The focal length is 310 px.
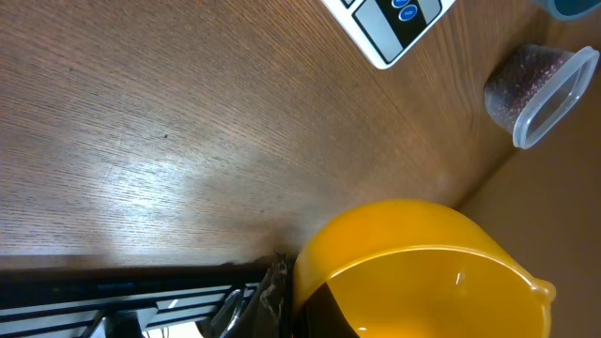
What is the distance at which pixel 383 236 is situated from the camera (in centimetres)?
7.8

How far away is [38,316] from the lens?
0.203 meters

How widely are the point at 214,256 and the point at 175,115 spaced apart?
0.175m

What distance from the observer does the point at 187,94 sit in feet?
0.602

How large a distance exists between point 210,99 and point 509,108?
0.384m

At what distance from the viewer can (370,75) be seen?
0.879 feet

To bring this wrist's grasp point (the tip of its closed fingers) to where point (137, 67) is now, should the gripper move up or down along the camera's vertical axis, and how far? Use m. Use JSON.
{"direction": "up", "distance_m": 0.087}

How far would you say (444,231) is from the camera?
79 mm

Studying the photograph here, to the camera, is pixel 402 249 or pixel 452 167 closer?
pixel 402 249

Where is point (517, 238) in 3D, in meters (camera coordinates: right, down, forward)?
(0.557, 0.178, 0.776)

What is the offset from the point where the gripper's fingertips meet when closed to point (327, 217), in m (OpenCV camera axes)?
(0.035, 0.029, 0.304)

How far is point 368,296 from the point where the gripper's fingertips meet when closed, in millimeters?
32

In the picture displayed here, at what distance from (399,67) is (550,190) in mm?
717

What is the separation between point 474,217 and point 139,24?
0.922 meters

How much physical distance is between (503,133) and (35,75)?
2.377 feet

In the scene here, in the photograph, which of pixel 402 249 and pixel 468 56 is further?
pixel 468 56

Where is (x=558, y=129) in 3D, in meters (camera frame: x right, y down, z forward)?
(0.644, -0.102, 0.756)

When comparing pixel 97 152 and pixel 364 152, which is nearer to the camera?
pixel 97 152

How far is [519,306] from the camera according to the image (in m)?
0.092

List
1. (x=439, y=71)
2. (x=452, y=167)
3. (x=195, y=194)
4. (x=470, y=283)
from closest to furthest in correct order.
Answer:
(x=470, y=283)
(x=195, y=194)
(x=439, y=71)
(x=452, y=167)

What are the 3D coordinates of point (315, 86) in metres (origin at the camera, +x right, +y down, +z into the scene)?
(0.011, -0.065, 0.239)

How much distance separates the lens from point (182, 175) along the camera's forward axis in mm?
221

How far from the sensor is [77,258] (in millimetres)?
215

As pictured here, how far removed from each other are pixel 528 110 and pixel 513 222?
0.550 metres

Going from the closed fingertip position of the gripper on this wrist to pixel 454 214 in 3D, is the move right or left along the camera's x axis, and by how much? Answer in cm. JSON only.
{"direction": "right", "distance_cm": 4.5}

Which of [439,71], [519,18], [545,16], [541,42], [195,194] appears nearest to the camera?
[195,194]

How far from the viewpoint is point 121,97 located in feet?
0.536
